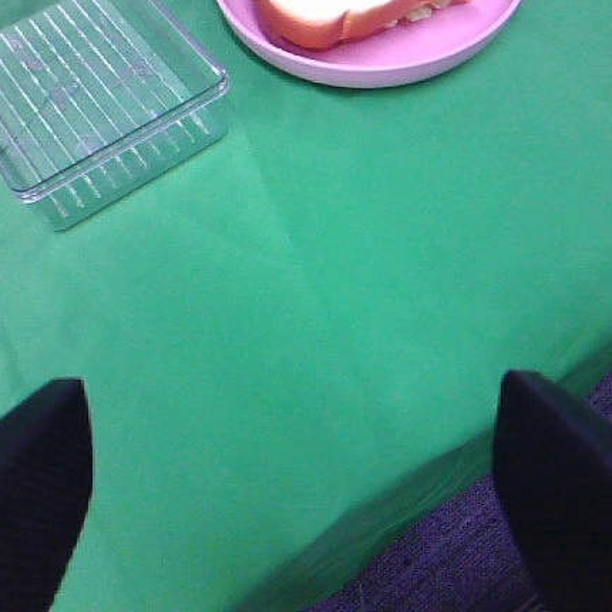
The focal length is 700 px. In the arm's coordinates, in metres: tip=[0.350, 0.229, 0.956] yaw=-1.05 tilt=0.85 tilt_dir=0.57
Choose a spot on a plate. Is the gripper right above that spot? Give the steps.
Plate: at (409, 53)
Where the gripper would land: (304, 539)
Gap right in the image ≈ 0.068 m
Gap up in the image ≈ 0.291 m
Image right, in the arm's axes = (cos(yaw), sin(yaw)) = (cos(-1.05), sin(-1.05)) = (0.498, -0.867)
Image up, in the arm's axes = (-sin(yaw), cos(yaw)) = (0.867, 0.498)
Move = gap right * image right + gap up * image up = 0.068 * (0.498, -0.867) + 0.291 * (0.867, 0.498) = (0.286, 0.086) m
Target = tip + move = (0.350, 0.229) + (0.286, 0.086) = (0.636, 0.315) m
Length of the move = sqrt(0.286^2 + 0.086^2) = 0.299 m
Lined up (within 0.02 m)? 0.299 >= 0.02, so no
